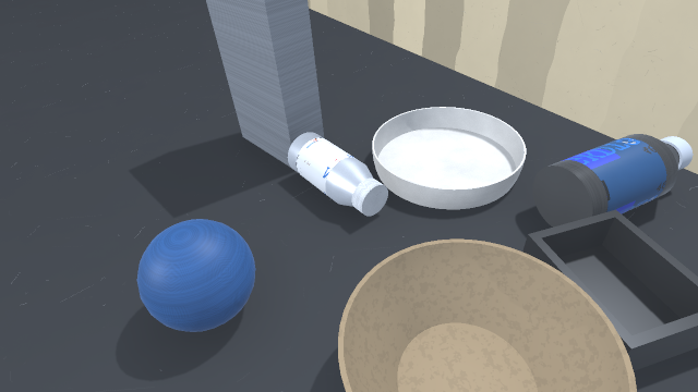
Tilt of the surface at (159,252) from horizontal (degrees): 23
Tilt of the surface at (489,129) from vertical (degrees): 9
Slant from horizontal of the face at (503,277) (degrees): 59
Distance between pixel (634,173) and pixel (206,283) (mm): 312
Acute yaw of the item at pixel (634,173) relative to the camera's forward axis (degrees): 68
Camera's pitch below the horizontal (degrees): 40
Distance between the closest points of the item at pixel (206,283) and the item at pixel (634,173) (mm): 233
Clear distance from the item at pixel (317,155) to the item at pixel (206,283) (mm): 92
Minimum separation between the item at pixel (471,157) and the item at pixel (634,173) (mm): 19
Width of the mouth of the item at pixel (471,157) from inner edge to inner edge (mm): 141
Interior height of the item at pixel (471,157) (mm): 23
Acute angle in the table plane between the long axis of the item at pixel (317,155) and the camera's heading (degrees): 36
